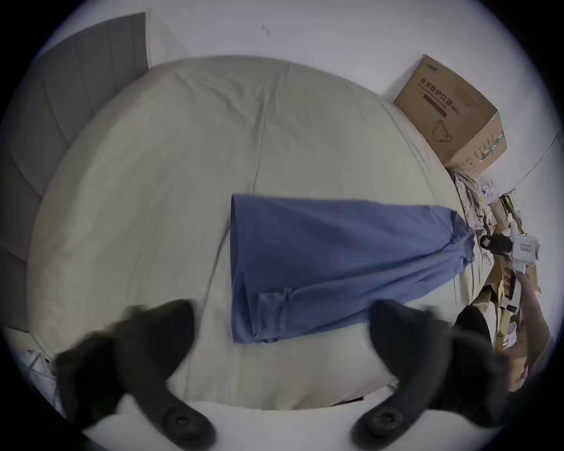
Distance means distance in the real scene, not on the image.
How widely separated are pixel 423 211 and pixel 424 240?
0.08 metres

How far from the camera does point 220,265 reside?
0.525 feet

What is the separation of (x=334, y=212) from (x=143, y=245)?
242mm

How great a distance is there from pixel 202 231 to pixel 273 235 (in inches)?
3.13

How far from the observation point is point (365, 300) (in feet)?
0.56

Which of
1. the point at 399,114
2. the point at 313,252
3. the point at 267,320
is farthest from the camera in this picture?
the point at 399,114

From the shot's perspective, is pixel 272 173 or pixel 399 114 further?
pixel 399 114

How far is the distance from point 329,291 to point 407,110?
121.9 centimetres

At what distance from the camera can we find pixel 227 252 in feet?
0.55

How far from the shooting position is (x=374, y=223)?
231 millimetres

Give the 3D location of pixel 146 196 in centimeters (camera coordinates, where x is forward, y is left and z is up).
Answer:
(16.8, 17.5, 3.8)

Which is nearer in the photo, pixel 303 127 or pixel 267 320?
pixel 267 320

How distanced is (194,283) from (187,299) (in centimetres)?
1.8

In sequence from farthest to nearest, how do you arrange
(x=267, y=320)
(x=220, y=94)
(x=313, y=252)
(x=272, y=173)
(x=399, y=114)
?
(x=399, y=114)
(x=220, y=94)
(x=272, y=173)
(x=313, y=252)
(x=267, y=320)

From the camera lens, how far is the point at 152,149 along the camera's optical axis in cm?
19.7

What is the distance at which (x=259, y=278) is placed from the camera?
162 millimetres

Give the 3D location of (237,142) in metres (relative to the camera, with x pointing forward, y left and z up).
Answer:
(0.235, 0.069, 0.131)

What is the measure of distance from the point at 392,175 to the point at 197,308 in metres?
0.41

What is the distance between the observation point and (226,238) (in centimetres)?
17.3

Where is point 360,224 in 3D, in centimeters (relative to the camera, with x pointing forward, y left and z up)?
(22.1, -11.2, 0.2)

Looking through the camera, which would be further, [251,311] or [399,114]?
[399,114]

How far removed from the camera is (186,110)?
0.25m

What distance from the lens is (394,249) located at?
0.22 m
